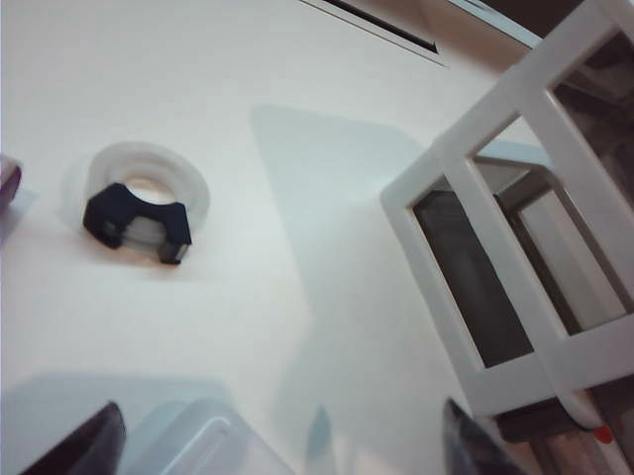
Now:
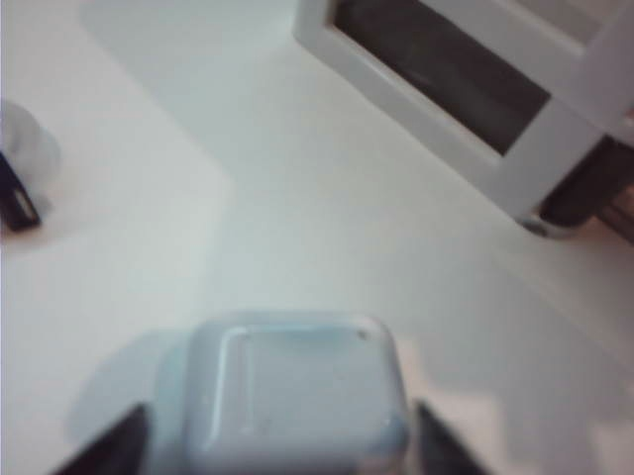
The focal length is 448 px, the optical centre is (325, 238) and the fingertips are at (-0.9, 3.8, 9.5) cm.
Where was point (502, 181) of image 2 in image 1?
[478, 384]
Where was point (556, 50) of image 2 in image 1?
[548, 327]
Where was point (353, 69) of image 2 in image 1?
[411, 247]
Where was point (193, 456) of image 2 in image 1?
out of view
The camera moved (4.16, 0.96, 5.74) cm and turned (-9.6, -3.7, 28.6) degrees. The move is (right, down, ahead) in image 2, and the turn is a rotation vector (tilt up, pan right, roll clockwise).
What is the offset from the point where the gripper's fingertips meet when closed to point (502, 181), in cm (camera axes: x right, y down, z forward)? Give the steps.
Same point in image 1: (478, 384)
Lens distortion: small
Corrected for the turn = (478, 384) rotated by (9.6, 3.7, -28.6) degrees = (539, 213)
Parallax in x = 539 - 502 = 37 px
Pixels from centre = 539 - 325 = 214 px
Depth = (focal length * move right - pixels from centre * move ahead) / parallax = (448 * 4.16 - 214 * 5.74) / 37 = (1863.68 - 1228.36) / 37 = 635.32 / 37 = 17.2 cm
Right of the camera = (x - centre x) * depth / focal length = (502 - 325) * 17.2 / 448 = 6.8 cm
Down from the camera = (y - centre y) * depth / focal length = (181 - 238) * 17.2 / 448 = -2.2 cm
From the fingertips = (right, down, depth) - fingertips = (6.8, -2.2, 17.2) - (-0.9, 3.8, 9.5) = (7.7, -6.0, 7.7) cm
Between the fingers? no
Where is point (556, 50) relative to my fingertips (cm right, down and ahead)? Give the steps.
Same point in image 1: (548, 327)
Lens distortion: small
Corrected for the turn = (548, 327) rotated by (9.6, 3.7, -28.6) degrees = (582, 127)
Parallax in y = 127 - 50 = 77 px
Pixels from centre = 127 - 238 = -111 px
Depth = (focal length * move down - pixels from centre * move ahead) / parallax = (448 * 0.96 - (-111) * 5.74) / 77 = (430.08 - (-637.14)) / 77 = 1067.22 / 77 = 13.9 cm
Right of the camera = (x - centre x) * depth / focal length = (556 - 325) * 13.9 / 448 = 7.2 cm
Down from the camera = (y - centre y) * depth / focal length = (50 - 238) * 13.9 / 448 = -5.8 cm
From the fingertips = (right, down, depth) - fingertips = (7.2, -5.8, 13.9) - (-0.9, 3.8, 9.5) = (8.1, -9.6, 4.4) cm
Between the fingers? no
